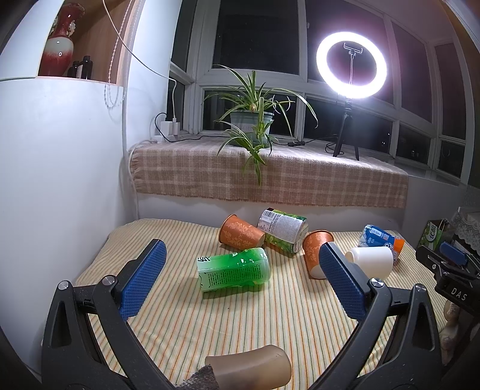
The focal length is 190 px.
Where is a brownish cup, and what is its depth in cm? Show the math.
Location: (237, 233)
Edges: (234, 247), (248, 223)
Apparent size = sqrt((248 - 234)^2 + (247 - 223)^2) = 28 px
Physical size: about 6.0 cm
Depth = focal length * physical size / apparent size = 190 * 6.0 / 28 = 40.7 cm
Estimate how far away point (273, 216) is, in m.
0.399
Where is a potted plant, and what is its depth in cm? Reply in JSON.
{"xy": [249, 115], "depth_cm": 53.9}
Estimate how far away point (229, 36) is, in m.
0.955
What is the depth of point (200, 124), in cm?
116.8
